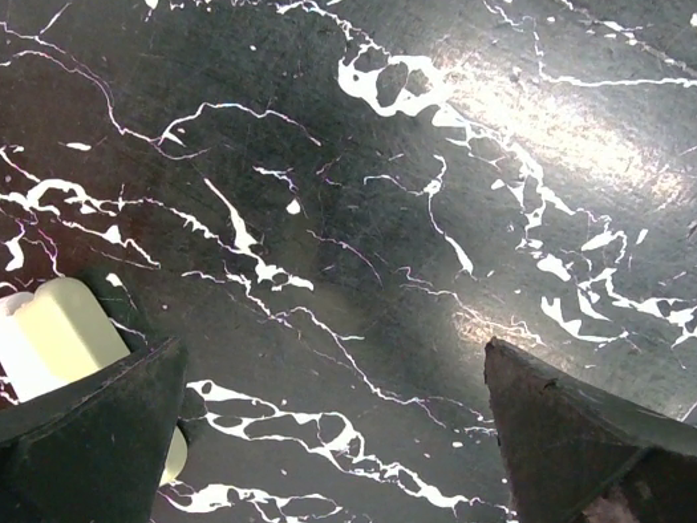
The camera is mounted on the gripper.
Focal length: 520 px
> depth from camera for the spot at (610, 371)
Tell me briefly.
About 0.225 m from the camera.
> At what distance from the camera does the spot at (639, 343) appear? Tell me briefly.
About 0.221 m from the camera.
> Can you measure the spot at (639, 343) to the spot at (550, 421)? Tell me briefly.
About 0.144 m.
> What is the depth value of the spot at (452, 392)? Tell me briefly.
Looks like 0.234 m.
